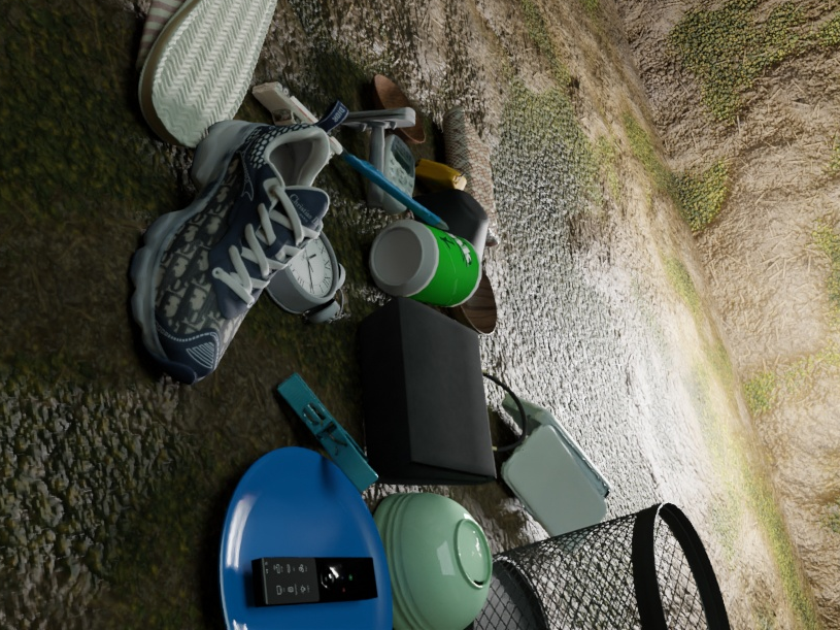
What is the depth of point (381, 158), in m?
1.095
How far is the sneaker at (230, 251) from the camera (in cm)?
77.7
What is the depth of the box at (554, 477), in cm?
125.8
